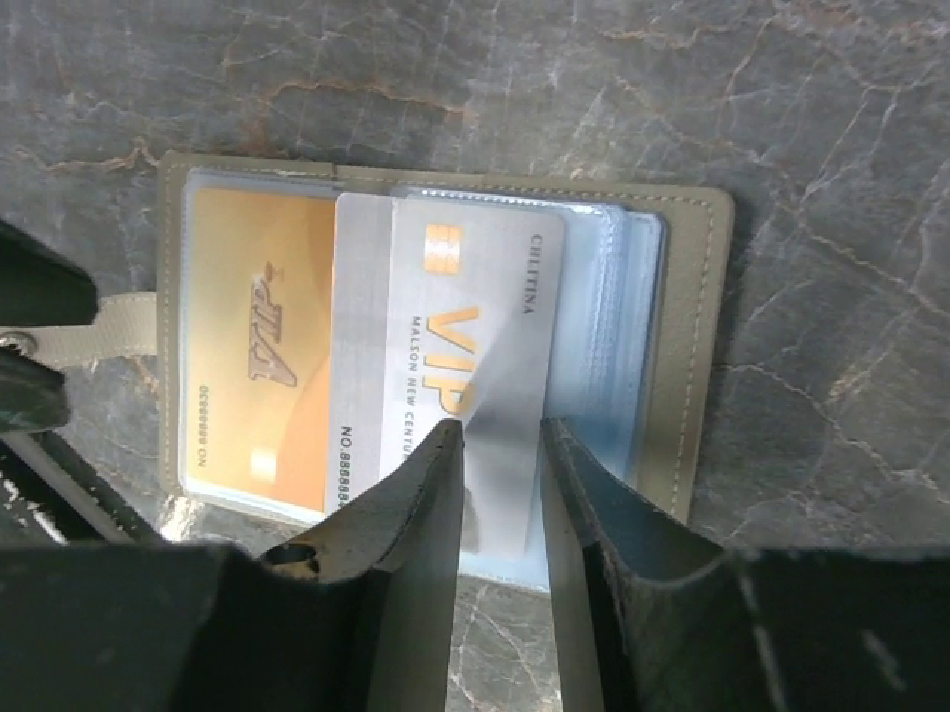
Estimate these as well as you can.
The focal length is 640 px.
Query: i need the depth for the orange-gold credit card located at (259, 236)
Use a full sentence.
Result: From the lens, the orange-gold credit card located at (259, 236) is about 17.4 cm away.
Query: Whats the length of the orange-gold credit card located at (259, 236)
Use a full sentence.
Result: The real-world length of the orange-gold credit card located at (259, 236) comes to approximately 9.1 cm.
